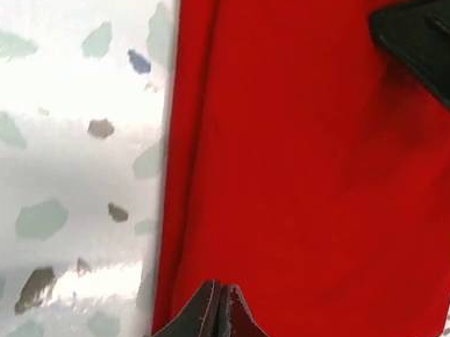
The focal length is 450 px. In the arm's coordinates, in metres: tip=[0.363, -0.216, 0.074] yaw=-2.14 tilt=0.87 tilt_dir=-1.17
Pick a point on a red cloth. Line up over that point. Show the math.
Red cloth: at (322, 176)
Going straight down, the gripper lands at: (144, 252)
Gap right in the picture ≈ 0.097 m
Gap up in the picture ≈ 0.031 m
Picture right, in the arm's axes = (cos(yaw), sin(yaw)) = (cos(-2.14), sin(-2.14)) = (-0.539, -0.842)
Picture up, in the arm's axes = (-sin(yaw), cos(yaw)) = (0.842, -0.539)
Move = gap right × picture right + gap up × picture up = 0.097 × (-0.539, -0.842) + 0.031 × (0.842, -0.539) = (-0.026, -0.098) m
New position = tip + move = (0.363, -0.216) + (-0.026, -0.098) = (0.337, -0.314) m
Distance to move = √((-0.026)² + (-0.098)²) = 0.101 m
Lined up already (within 0.02 m)? 0.101 ≥ 0.02, so no
